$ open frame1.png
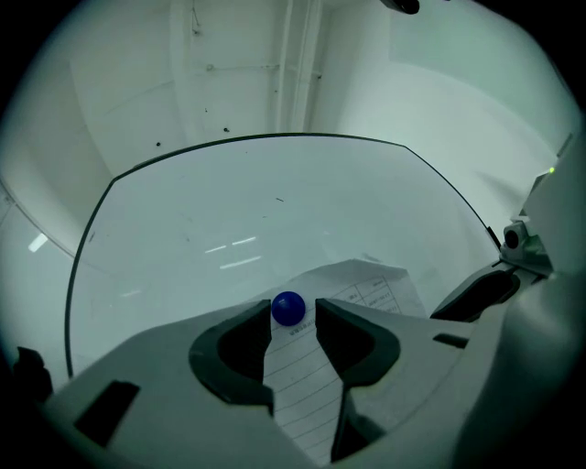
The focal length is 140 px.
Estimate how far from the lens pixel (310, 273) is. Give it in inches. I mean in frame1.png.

5.3 inches

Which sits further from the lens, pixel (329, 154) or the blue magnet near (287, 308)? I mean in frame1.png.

pixel (329, 154)

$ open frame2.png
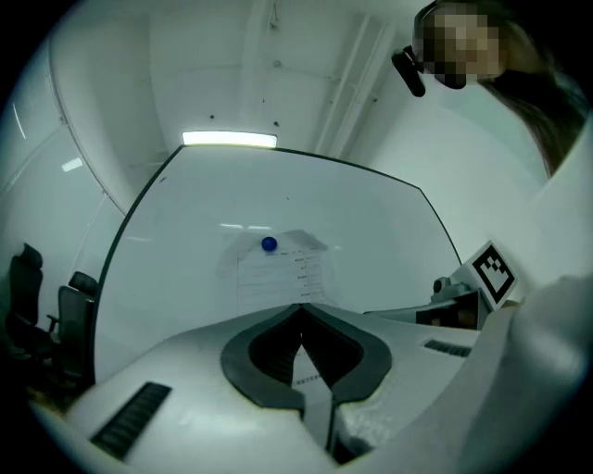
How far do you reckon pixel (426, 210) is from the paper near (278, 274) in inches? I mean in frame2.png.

29.5 inches

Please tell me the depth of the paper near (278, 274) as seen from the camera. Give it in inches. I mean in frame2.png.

9.4 inches

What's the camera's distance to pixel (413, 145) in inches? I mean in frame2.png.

41.1 inches

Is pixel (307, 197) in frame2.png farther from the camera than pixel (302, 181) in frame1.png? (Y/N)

Y

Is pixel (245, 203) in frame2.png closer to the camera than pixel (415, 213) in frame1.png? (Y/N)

N

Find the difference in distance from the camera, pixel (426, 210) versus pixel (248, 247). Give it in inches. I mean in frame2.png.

11.0 inches

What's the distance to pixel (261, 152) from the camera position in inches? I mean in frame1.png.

10.5 inches

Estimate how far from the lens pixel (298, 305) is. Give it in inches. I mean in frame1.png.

4.3 inches

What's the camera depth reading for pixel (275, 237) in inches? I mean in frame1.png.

6.1 inches

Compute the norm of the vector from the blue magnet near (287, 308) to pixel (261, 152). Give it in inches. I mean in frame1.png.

11.4 inches

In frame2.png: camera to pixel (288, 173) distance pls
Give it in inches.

15.7 inches

